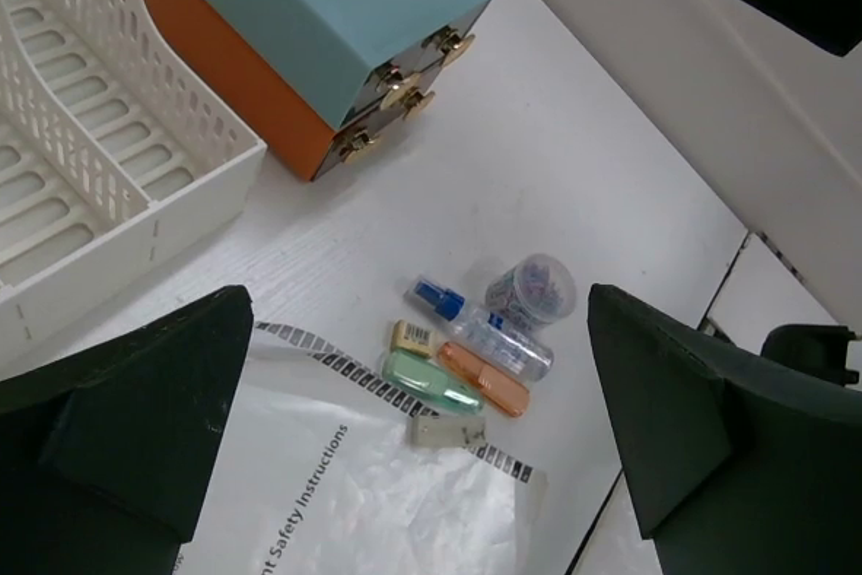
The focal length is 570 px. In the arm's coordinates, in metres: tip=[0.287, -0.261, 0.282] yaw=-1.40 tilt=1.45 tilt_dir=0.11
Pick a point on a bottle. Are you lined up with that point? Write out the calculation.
Bottle: at (473, 327)
Where the gripper would land if it went straight down: (237, 463)
Offset right in the image: about 0.165 m
Offset up in the image: about 0.115 m
Image right, in the arm's axes = (cos(yaw), sin(yaw)) = (cos(-1.40), sin(-1.40)) = (0.170, -0.985)
Image up, in the arm's axes = (-sin(yaw), cos(yaw)) = (0.985, 0.170)
Move = offset right * image right + offset up * image up = 0.165 * (0.170, -0.985) + 0.115 * (0.985, 0.170) = (0.141, -0.143) m
New position = tip + move = (0.287, -0.261) + (0.141, -0.143) = (0.428, -0.404) m
Length of the move = sqrt(0.141^2 + (-0.143)^2) = 0.201 m
Lined up (within 0.02 m)? 0.201 >= 0.02, so no
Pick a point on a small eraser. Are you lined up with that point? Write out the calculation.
Small eraser: at (448, 431)
Where the gripper would land if it went straight down: (237, 463)
Offset right in the image: about 0.141 m
Offset up in the image: about 0.029 m
Image right, in the arm's axes = (cos(yaw), sin(yaw)) = (cos(-1.40), sin(-1.40)) = (0.170, -0.985)
Image up, in the arm's axes = (-sin(yaw), cos(yaw)) = (0.985, 0.170)
Move = offset right * image right + offset up * image up = 0.141 * (0.170, -0.985) + 0.029 * (0.985, 0.170) = (0.053, -0.134) m
New position = tip + move = (0.287, -0.261) + (0.053, -0.134) = (0.340, -0.395) m
Length of the move = sqrt(0.053^2 + (-0.134)^2) = 0.144 m
Lined up (within 0.02 m)? 0.144 >= 0.02, so no
